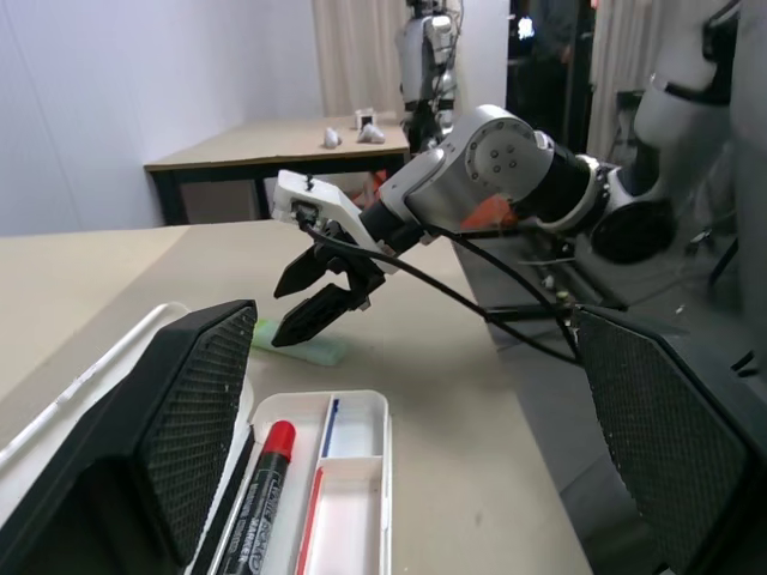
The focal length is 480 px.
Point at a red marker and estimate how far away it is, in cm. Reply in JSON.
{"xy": [246, 550], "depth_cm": 22.8}
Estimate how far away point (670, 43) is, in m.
0.329
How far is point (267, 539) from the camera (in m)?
0.237
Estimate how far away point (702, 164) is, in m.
0.342
